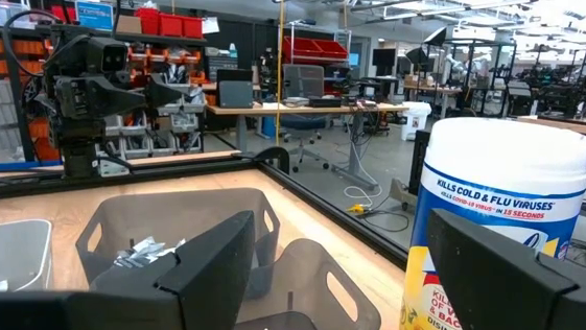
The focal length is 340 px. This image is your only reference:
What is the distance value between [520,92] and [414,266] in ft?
15.167

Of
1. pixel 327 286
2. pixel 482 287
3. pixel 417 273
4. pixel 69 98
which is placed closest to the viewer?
pixel 482 287

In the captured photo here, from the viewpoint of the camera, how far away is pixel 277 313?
35.8 centimetres

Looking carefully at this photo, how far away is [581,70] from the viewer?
4.246 m

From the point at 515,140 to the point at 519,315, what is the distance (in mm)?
178

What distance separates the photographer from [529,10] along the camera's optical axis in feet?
15.151

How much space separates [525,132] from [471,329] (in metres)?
0.193

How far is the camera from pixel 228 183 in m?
0.702

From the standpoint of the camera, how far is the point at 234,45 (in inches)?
163.07

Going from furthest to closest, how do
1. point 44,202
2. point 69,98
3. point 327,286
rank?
point 44,202, point 69,98, point 327,286

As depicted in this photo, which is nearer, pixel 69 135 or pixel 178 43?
pixel 69 135

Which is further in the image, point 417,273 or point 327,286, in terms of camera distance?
point 327,286

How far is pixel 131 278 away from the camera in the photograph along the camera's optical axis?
0.064 meters

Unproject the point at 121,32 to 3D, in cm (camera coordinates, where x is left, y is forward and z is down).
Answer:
(101.0, 201.4, -78.0)

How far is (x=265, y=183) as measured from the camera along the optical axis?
70.8 centimetres

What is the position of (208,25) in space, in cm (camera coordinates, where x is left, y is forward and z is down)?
(60.5, 243.1, -100.1)

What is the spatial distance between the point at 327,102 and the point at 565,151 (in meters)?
2.630

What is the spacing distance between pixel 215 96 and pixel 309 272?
2.096m

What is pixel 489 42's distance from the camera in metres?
4.635

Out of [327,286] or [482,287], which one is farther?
[327,286]

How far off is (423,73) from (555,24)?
2032mm

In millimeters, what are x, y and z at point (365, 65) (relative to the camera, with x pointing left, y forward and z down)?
(-1104, 5090, -1522)

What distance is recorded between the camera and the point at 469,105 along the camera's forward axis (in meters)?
4.463
